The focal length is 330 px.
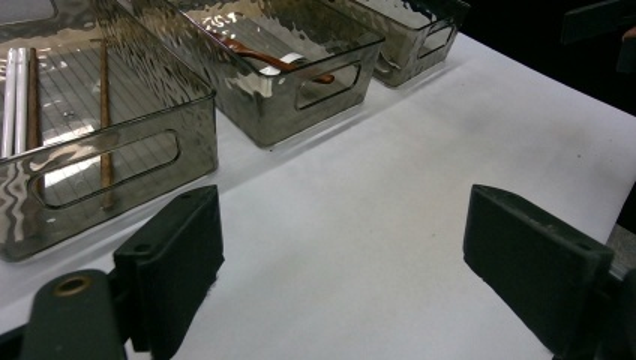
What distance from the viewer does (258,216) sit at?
0.254m

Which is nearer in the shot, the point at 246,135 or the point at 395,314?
the point at 395,314

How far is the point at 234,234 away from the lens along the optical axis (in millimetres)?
241

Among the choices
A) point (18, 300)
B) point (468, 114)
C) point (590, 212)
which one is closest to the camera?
point (18, 300)

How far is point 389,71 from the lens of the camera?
0.399m

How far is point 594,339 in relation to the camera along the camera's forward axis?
0.062 metres

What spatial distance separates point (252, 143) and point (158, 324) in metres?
0.248

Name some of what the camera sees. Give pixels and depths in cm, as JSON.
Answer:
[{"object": "chopsticks", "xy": [105, 113], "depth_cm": 29.5}]

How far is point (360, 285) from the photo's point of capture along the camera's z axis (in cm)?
23.0

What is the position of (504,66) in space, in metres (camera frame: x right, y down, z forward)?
(0.295, -0.180, 0.511)

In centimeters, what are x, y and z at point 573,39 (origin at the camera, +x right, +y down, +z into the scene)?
(22.2, -12.2, 28.0)

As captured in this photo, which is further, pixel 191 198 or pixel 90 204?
pixel 90 204

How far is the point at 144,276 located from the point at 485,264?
8.2 cm

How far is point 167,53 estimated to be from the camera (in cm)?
25.9

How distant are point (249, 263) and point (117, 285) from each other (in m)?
0.164

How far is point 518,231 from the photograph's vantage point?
75 mm

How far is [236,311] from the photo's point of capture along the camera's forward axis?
205 millimetres

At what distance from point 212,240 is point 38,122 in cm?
28.7
